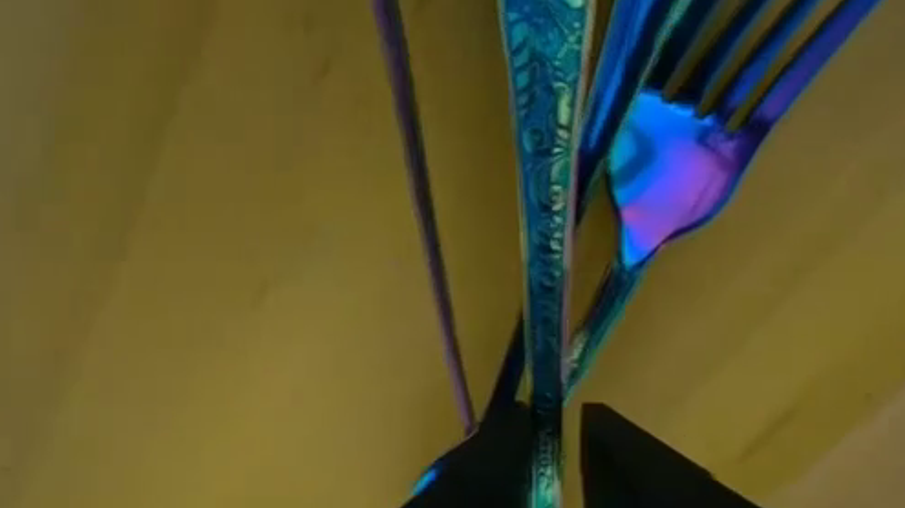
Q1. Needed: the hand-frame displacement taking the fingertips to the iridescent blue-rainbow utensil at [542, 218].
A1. left 0.6 cm, up 4.1 cm, back 0.4 cm

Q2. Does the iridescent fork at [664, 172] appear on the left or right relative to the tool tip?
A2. right

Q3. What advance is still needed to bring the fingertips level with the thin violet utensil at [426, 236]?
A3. 1.3 cm

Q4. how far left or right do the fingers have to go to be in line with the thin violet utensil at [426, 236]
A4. left 2.6 cm

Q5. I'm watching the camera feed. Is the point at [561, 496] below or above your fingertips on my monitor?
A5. below

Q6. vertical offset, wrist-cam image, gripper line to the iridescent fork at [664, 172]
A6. up 4.7 cm

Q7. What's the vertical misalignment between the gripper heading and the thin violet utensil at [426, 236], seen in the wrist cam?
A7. up 3.5 cm

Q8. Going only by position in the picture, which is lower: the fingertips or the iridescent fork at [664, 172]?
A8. the fingertips

